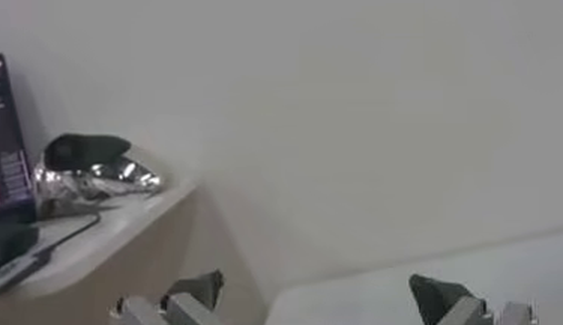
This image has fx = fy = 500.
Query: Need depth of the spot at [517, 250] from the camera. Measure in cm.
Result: It's about 66.8 cm away.
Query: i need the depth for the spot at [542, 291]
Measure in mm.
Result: Roughly 560 mm from the viewpoint.
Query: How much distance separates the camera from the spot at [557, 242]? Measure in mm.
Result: 655 mm.
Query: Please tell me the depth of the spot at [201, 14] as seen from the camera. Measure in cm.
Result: I'd estimate 71.4 cm.
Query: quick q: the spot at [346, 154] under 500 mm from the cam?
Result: nope
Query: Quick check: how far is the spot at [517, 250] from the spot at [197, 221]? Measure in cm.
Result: I'd say 47.4 cm.
